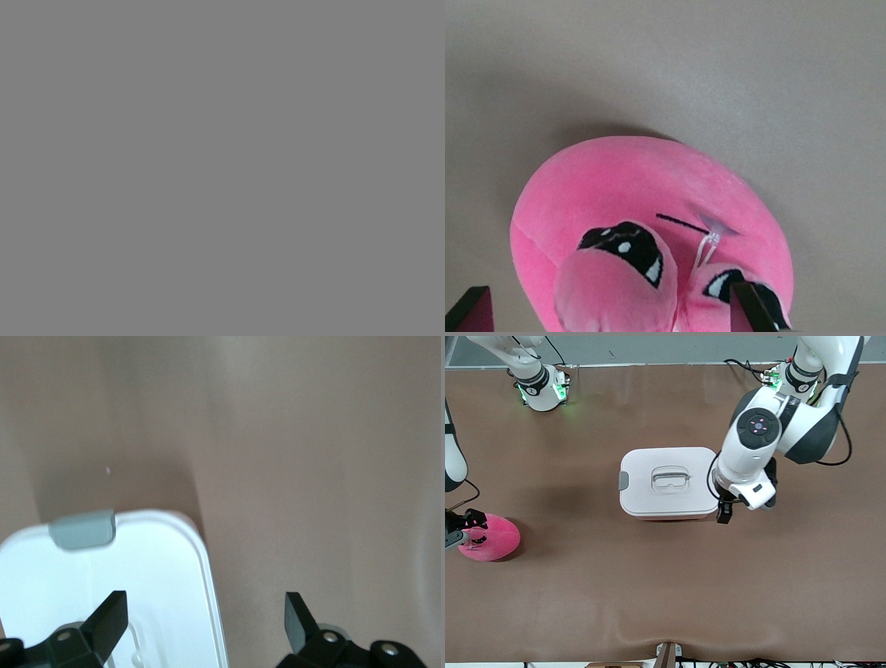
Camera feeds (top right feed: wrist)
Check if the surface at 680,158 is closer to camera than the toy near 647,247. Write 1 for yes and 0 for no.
0
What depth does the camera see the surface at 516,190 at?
Its depth is about 32.1 cm.
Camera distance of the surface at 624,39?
That's 30.4 cm.
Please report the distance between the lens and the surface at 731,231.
About 22.0 cm from the camera.
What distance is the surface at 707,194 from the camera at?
Roughly 22.9 cm.
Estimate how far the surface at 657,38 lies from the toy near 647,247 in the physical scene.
Best guess: 18.6 cm.
